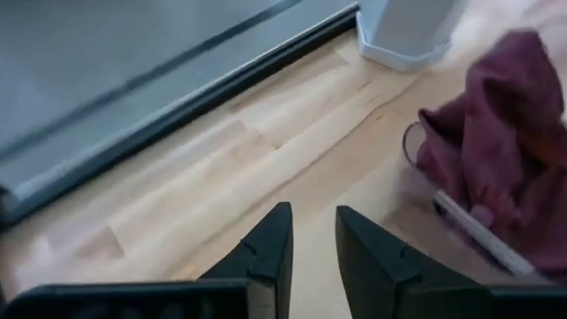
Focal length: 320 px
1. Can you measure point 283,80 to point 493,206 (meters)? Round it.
They're about 0.28 metres apart.
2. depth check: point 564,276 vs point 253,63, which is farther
Point 253,63, I'd say.
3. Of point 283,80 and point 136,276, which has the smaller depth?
That would be point 136,276.
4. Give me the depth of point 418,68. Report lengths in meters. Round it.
Close to 0.41 metres.
